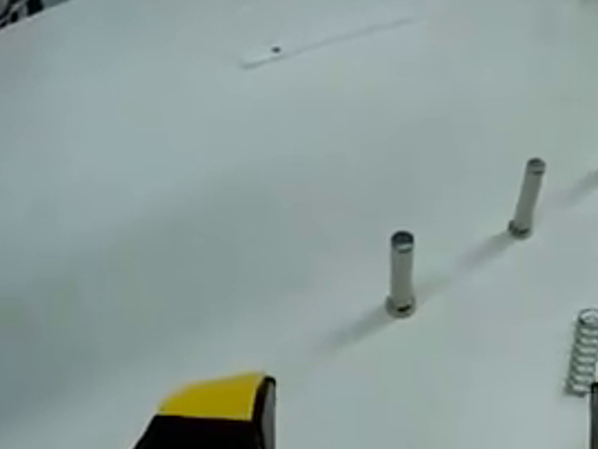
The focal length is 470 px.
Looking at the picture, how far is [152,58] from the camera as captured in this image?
55.3 cm

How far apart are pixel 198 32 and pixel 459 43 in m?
0.345

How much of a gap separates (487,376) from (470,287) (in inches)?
2.34

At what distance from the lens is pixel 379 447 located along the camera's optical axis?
210mm

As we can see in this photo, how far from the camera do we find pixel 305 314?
0.271m

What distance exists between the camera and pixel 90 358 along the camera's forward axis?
26.8cm

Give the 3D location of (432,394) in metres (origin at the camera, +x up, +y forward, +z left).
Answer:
(-0.088, 0.223, -0.063)

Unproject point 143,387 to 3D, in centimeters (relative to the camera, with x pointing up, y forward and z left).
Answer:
(-9.3, 25.1, 9.4)

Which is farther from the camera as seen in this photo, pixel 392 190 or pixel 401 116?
pixel 401 116

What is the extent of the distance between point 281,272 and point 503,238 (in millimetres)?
144

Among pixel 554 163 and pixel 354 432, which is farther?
pixel 554 163

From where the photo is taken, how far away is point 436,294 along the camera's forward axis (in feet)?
0.867

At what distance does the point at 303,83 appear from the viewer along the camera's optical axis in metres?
0.455

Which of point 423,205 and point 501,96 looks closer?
point 423,205

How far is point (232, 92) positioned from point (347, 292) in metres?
0.268

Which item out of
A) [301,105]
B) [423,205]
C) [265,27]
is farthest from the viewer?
[265,27]

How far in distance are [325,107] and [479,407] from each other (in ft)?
0.963

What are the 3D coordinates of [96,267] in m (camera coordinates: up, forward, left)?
(-0.034, 0.319, 0.149)

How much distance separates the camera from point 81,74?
0.558 m

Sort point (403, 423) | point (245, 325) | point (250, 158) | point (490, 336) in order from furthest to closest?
point (250, 158) → point (245, 325) → point (490, 336) → point (403, 423)

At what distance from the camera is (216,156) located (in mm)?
387

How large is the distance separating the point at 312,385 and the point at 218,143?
0.771 ft

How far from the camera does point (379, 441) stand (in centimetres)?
21.2
